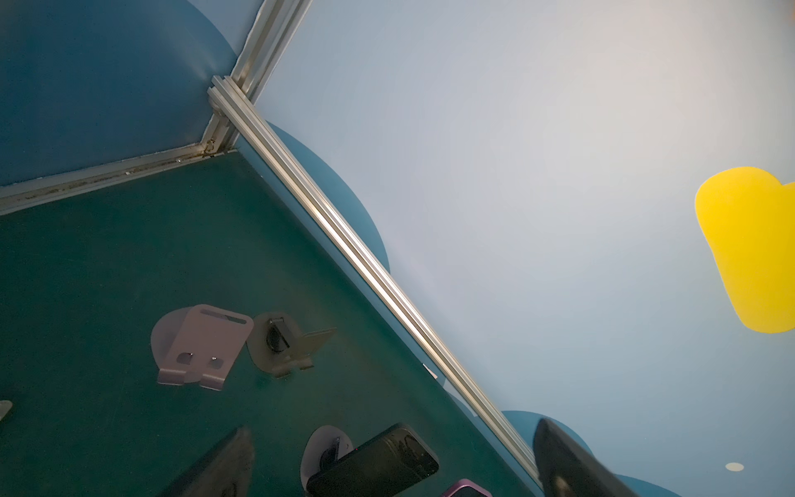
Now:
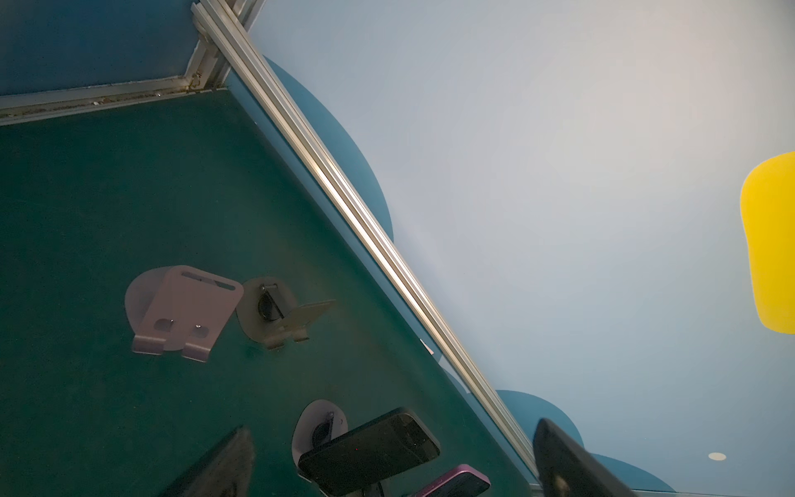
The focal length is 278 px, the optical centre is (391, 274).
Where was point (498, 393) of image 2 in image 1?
[504, 414]
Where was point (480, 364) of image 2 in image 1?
[483, 385]
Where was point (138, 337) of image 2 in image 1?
[162, 370]
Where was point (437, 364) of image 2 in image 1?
[442, 388]
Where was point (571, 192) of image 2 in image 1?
[545, 215]
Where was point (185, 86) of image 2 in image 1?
[201, 151]
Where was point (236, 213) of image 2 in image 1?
[245, 256]
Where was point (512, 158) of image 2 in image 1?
[488, 190]
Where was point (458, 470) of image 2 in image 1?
[459, 485]
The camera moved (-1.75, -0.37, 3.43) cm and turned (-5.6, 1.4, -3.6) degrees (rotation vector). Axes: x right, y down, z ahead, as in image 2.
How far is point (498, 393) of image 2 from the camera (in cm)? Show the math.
Match in image 1: (504, 414)
Lens distortion: small, but non-square pixels can throw off triangulation
Estimated depth ≈ 63.2 cm
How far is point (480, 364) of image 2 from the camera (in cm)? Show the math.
Match in image 1: (483, 385)
Lens distortion: small, but non-square pixels can throw off triangulation
Estimated depth ≈ 60.2 cm
